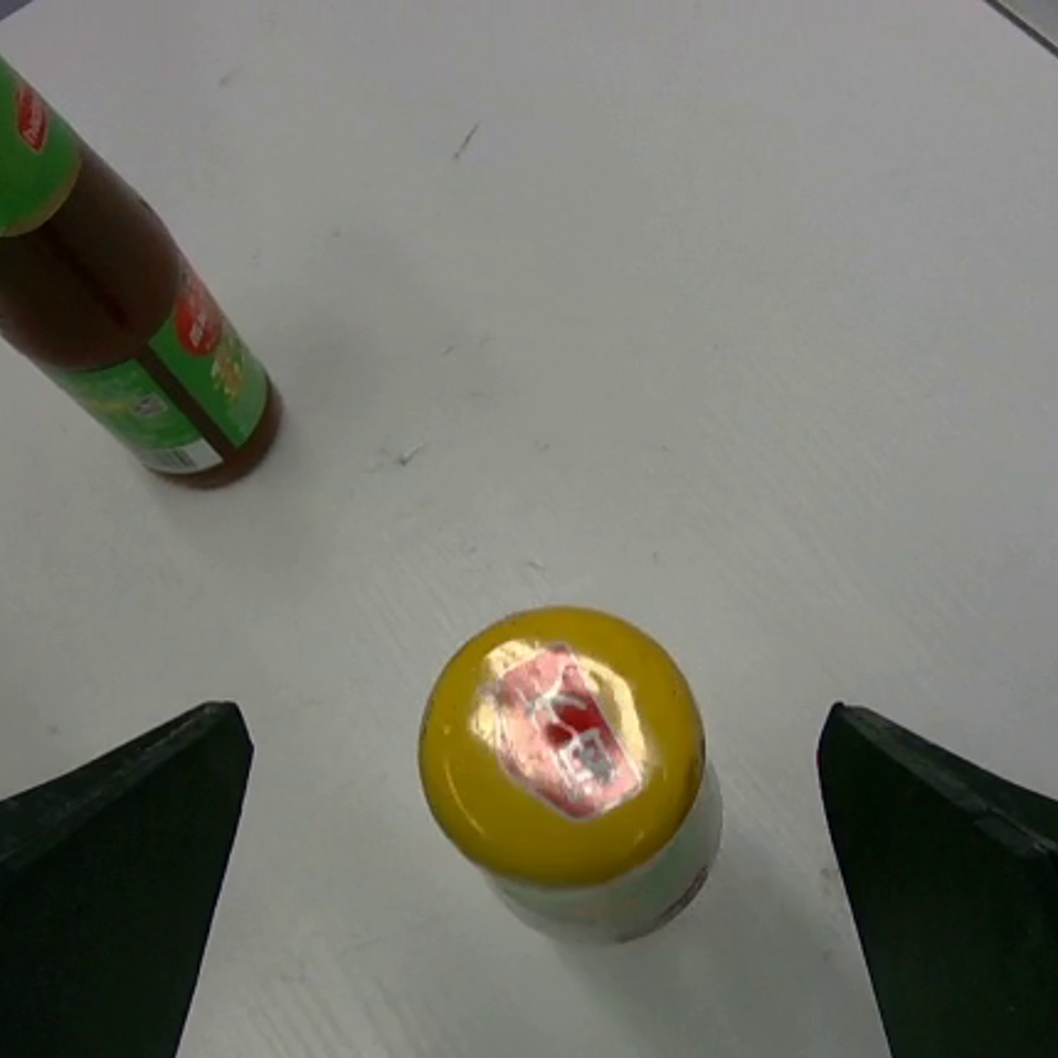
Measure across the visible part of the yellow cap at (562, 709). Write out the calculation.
Real size ≈ 3.7 cm
Opposite edges: (562, 607), (562, 886)
Size in pixels = 886 - 607 = 279 px
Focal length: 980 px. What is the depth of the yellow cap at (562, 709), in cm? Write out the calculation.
Distance from the camera = focal length · real size / size in pixels = 980 · 3.7 / 279 = 13.0 cm
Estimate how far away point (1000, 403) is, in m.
0.316
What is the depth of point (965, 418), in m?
0.316
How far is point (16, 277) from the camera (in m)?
0.224
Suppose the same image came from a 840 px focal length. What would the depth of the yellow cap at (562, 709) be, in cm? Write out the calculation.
Distance from the camera = focal length · real size / size in pixels = 840 · 3.7 / 279 = 11.1 cm
